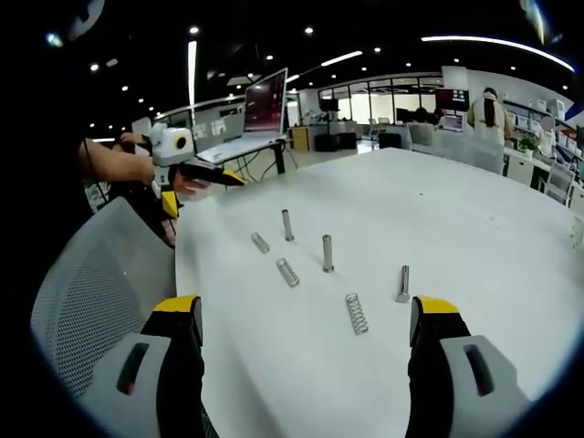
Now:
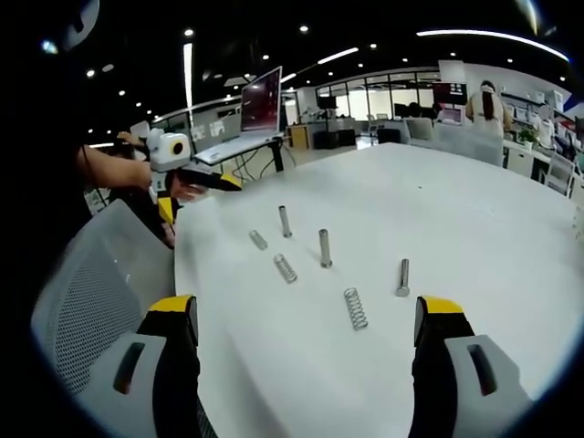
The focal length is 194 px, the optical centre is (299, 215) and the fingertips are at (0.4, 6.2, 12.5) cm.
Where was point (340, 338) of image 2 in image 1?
[340, 343]
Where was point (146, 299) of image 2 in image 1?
[147, 298]
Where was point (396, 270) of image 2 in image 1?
[396, 277]
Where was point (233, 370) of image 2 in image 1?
[233, 371]
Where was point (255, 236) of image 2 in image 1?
[257, 239]
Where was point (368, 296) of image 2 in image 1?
[369, 301]
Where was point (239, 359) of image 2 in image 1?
[240, 359]
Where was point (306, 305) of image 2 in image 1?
[308, 309]
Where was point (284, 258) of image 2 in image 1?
[286, 262]
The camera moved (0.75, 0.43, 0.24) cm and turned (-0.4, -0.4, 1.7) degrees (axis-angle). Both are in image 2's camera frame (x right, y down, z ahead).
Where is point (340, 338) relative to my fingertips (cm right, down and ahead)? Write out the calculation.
Match in image 1: (340, 343)
Lens distortion: too large to triangulate
Depth: about 16.5 cm
Right of the camera: about 4.2 cm
Down from the camera: about 12.6 cm
Offset = (right, down, depth) - fingertips = (4.2, 12.6, 16.5) - (0.4, 6.2, 12.5) = (3.8, 6.4, 4.0) cm
Between the fingers? no
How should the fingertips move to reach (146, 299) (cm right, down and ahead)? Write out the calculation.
Match in image 1: (147, 298)
Lens distortion: too large to triangulate
Depth: about 19.4 cm
Right of the camera: about -22.2 cm
Down from the camera: about 12.2 cm
Offset = (right, down, depth) - fingertips = (-22.2, 12.2, 19.4) - (0.4, 6.2, 12.5) = (-22.6, 6.0, 6.9) cm
Between the fingers? no
